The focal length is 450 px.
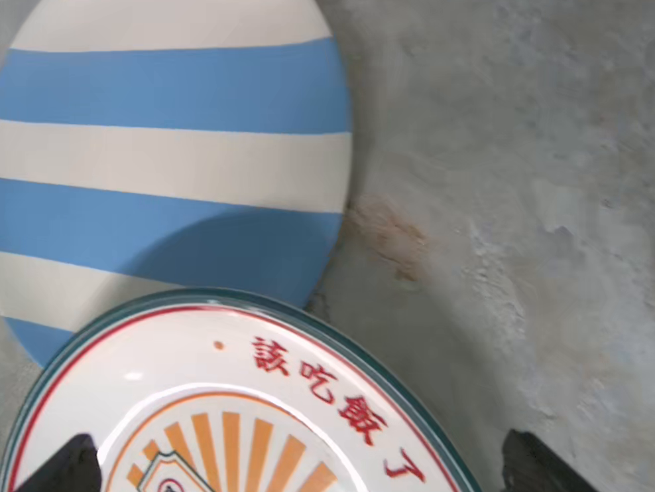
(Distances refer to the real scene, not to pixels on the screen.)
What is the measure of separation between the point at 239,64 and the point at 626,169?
14.7 cm

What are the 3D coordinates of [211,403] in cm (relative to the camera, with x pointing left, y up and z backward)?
(4.6, -5.7, -17.9)

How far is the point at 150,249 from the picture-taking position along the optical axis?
19.7cm

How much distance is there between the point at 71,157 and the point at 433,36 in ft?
0.578

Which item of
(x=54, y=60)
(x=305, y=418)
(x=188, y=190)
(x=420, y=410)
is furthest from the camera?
(x=54, y=60)

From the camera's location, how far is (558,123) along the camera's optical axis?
0.156 meters

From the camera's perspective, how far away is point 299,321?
0.148m

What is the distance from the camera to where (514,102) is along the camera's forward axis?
160mm

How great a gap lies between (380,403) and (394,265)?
1.84 inches

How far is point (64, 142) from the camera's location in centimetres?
21.3

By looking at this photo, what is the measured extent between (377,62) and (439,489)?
14.0cm

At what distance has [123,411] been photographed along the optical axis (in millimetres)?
186

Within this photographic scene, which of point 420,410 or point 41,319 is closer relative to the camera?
point 420,410

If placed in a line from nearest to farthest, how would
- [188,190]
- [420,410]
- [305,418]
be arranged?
[420,410]
[305,418]
[188,190]

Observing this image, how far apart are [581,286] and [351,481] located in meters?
0.099

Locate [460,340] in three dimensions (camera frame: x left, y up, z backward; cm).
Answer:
(-4.6, -3.0, -16.4)

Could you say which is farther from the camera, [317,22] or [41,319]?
[41,319]

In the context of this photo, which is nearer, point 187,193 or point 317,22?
point 317,22

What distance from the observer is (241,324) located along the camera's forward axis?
0.161m

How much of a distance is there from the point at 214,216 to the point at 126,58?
0.292 feet

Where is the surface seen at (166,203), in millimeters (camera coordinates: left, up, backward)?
(72, 18, -195)

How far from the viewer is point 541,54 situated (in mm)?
157

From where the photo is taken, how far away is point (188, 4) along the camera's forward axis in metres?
0.193
